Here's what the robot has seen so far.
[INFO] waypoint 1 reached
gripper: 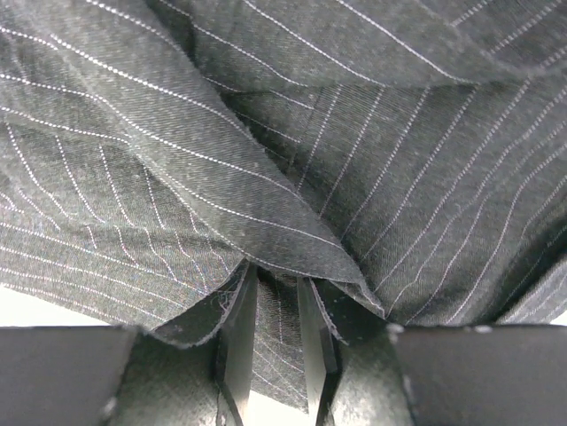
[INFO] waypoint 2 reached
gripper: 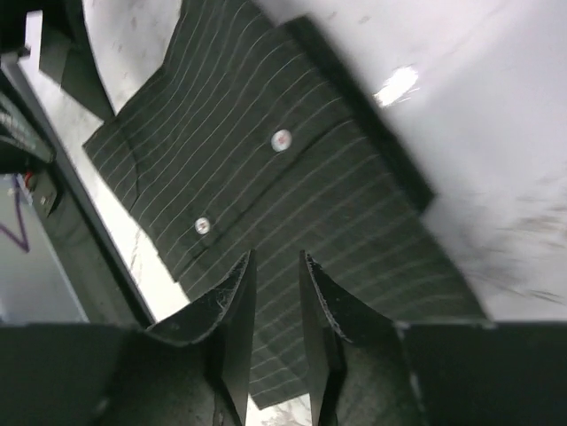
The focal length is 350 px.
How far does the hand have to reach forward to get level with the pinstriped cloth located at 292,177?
0.070 m
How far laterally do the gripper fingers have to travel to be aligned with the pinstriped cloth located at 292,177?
0.009 m to the right
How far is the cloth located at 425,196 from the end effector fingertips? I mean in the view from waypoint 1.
0.065 m
